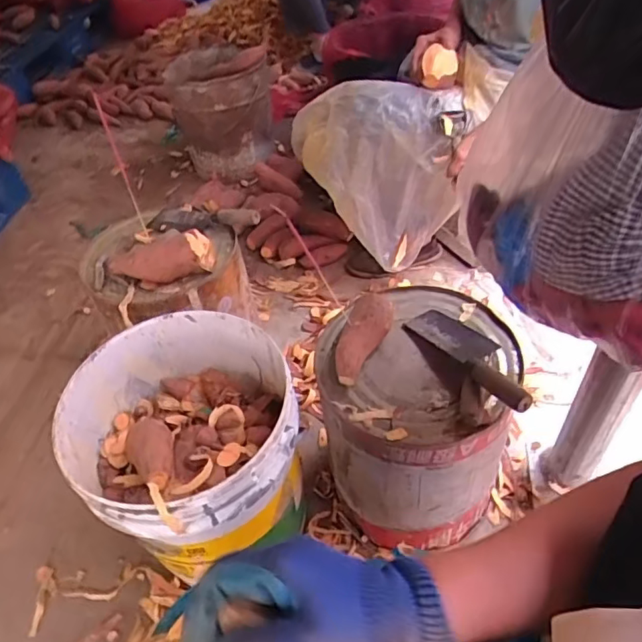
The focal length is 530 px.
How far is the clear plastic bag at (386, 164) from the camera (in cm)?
101.6
